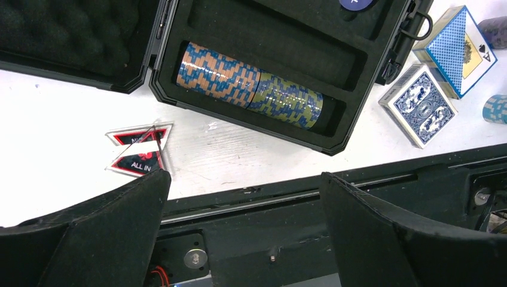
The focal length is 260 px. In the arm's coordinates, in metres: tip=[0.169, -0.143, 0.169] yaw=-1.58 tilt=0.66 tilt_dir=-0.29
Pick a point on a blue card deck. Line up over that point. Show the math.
Blue card deck: at (416, 104)
Where the gripper would land: (220, 126)
Offset right in the image: about 0.245 m
Offset up in the image: about 0.023 m
Image right, in the arm's axes = (cos(yaw), sin(yaw)) = (cos(-1.58), sin(-1.58)) = (-0.009, -1.000)
Image up, in the arm's axes = (-sin(yaw), cos(yaw)) = (1.000, -0.009)
Move = offset right * image right + offset up * image up = 0.245 * (-0.009, -1.000) + 0.023 * (1.000, -0.009) = (0.021, -0.245) m
Goal = tip + move = (0.169, -0.143) + (0.021, -0.245) = (0.190, -0.388) m
Distance to move = sqrt(0.021^2 + (-0.245)^2) = 0.246 m
Lined up to begin with (within 0.02 m)? 0.246 >= 0.02, so no
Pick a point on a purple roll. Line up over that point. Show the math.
Purple roll: at (491, 26)
Where the gripper would land: (220, 126)
Offset right in the image: about 0.330 m
Offset up in the image: about 0.116 m
Image right, in the arm's axes = (cos(yaw), sin(yaw)) = (cos(-1.58), sin(-1.58)) = (-0.009, -1.000)
Image up, in the arm's axes = (-sin(yaw), cos(yaw)) = (1.000, -0.009)
Move = offset right * image right + offset up * image up = 0.330 * (-0.009, -1.000) + 0.116 * (1.000, -0.009) = (0.113, -0.331) m
Goal = tip + move = (0.169, -0.143) + (0.113, -0.331) = (0.282, -0.474) m
Distance to move = sqrt(0.113^2 + (-0.331)^2) = 0.350 m
Lined up to begin with (within 0.02 m)? 0.350 >= 0.02, so no
